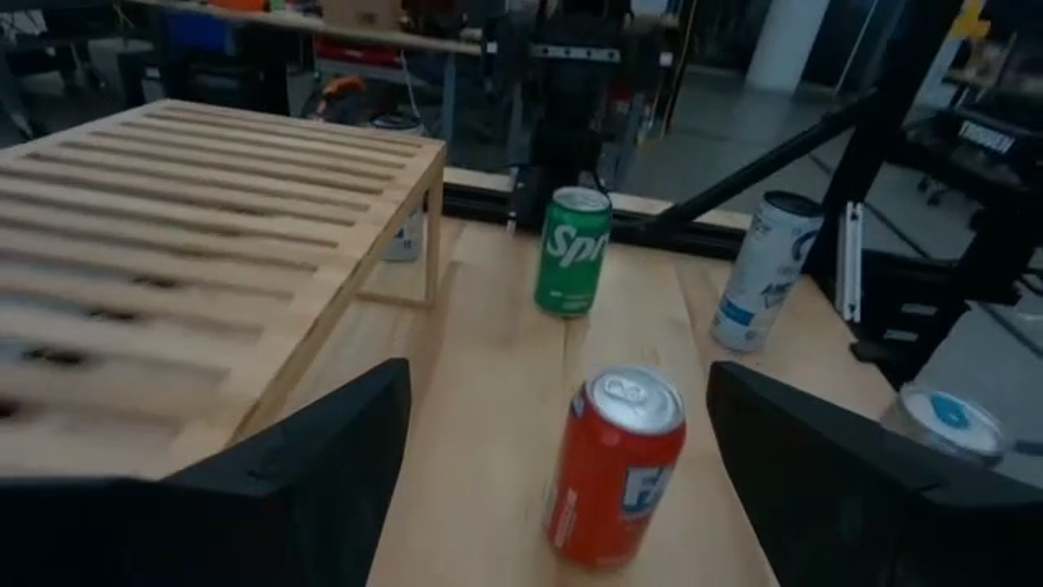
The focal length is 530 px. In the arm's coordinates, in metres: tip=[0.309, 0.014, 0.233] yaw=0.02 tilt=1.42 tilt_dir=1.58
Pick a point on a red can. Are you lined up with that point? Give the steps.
Red can: pixel (624, 429)
Going straight down, the gripper lands: below the picture
Gap right in the picture ≈ 0.052 m
Gap up in the picture ≈ 0.114 m
Picture right, in the arm's axes = (cos(yaw), sin(yaw)) = (cos(0.02), sin(0.02)) = (1.000, 0.020)
Picture up, in the arm's axes = (-sin(yaw), cos(yaw)) = (-0.020, 1.000)
Move = gap right × picture right + gap up × picture up = 0.052 × (1.000, 0.020) + 0.114 × (-0.020, 1.000) = (0.050, 0.115) m
Target = tip + move = (0.309, 0.014) + (0.050, 0.115) = (0.359, 0.129) m
Length of the move = √(0.050² + 0.115²) = 0.125 m
Lined up (within 0.02 m)? 0.125 ≥ 0.02, so no
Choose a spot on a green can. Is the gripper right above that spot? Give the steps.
Green can: pixel (577, 222)
Going straight down, the gripper lands: below the picture
Gap right in the picture ≈ 0.049 m
Gap up in the picture ≈ 0.379 m
Picture right, in the arm's axes = (cos(yaw), sin(yaw)) = (cos(0.02), sin(0.02)) = (1.000, 0.020)
Picture up, in the arm's axes = (-sin(yaw), cos(yaw)) = (-0.020, 1.000)
Move = gap right × picture right + gap up × picture up = 0.049 × (1.000, 0.020) + 0.379 × (-0.020, 1.000) = (0.041, 0.380) m
Target = tip + move = (0.309, 0.014) + (0.041, 0.380) = (0.350, 0.394) m
Length of the move = √(0.041² + 0.380²) = 0.382 m
Lined up (within 0.02 m)? 0.382 ≥ 0.02, so no
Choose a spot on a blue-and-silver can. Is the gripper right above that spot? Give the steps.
Blue-and-silver can: pixel (787, 220)
Going straight down, the gripper lands: below the picture
Gap right in the picture ≈ 0.232 m
Gap up in the picture ≈ 0.360 m
Picture right, in the arm's axes = (cos(yaw), sin(yaw)) = (cos(0.02), sin(0.02)) = (1.000, 0.020)
Picture up, in the arm's axes = (-sin(yaw), cos(yaw)) = (-0.020, 1.000)
Move = gap right × picture right + gap up × picture up = 0.232 × (1.000, 0.020) + 0.360 × (-0.020, 1.000) = (0.225, 0.365) m
Target = tip + move = (0.309, 0.014) + (0.225, 0.365) = (0.534, 0.379) m
Length of the move = √(0.225² + 0.365²) = 0.429 m
Lined up (within 0.02 m)? 0.429 ≥ 0.02, so no
